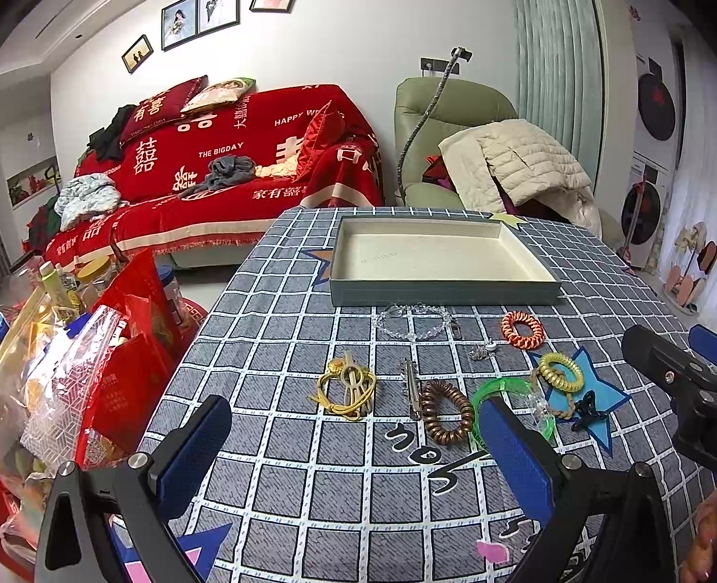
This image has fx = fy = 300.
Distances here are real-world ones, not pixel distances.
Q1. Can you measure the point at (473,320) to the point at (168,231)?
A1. The point at (473,320) and the point at (168,231) are 136.9cm apart.

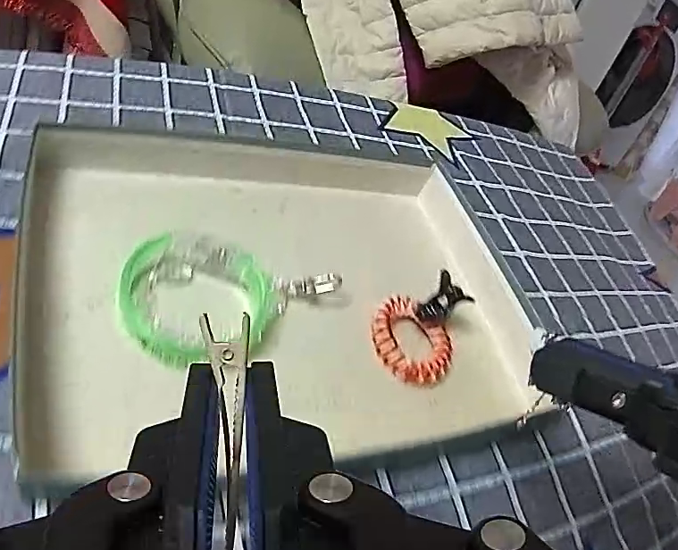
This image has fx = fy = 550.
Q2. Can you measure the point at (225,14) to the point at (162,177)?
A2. The point at (225,14) and the point at (162,177) are 46.7cm apart.

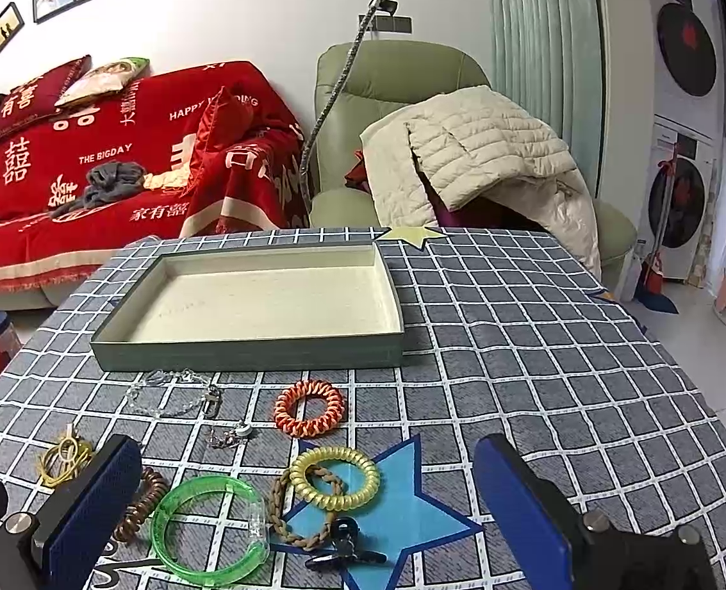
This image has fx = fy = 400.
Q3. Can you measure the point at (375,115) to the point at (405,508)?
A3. The point at (375,115) and the point at (405,508) are 136.2cm apart.

